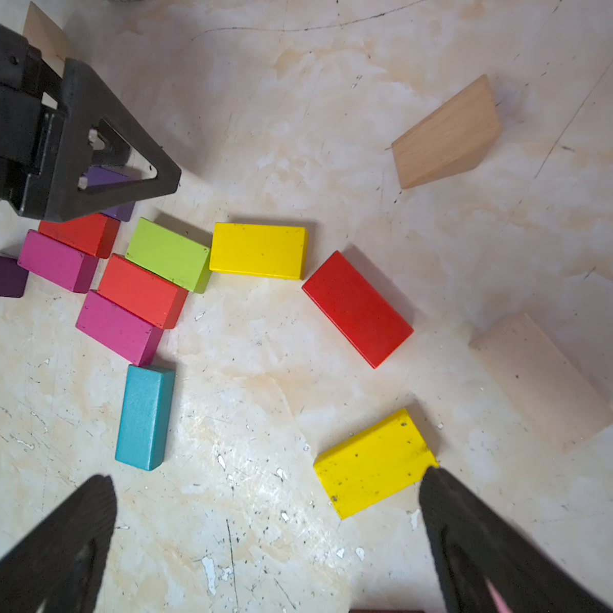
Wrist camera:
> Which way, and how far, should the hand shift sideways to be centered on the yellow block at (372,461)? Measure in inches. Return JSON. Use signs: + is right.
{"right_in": 2}
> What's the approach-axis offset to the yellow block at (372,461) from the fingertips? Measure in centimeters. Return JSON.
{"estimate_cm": 7}
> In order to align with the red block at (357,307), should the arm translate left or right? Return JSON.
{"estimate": "right"}
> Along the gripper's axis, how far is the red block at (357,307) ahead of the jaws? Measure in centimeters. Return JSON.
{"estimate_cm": 11}
